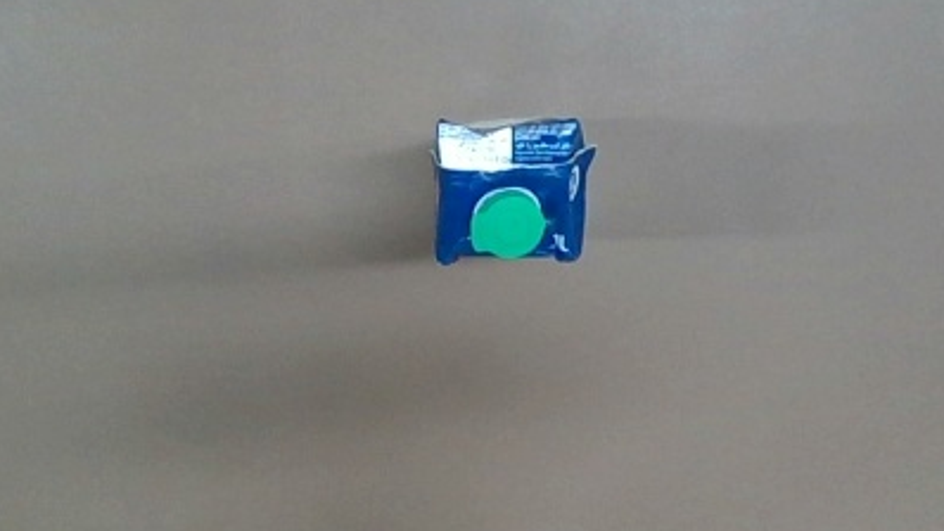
Could you tell me the width of the green cap @ (506,216) in millimeters?
Answer: About 33 millimetres.
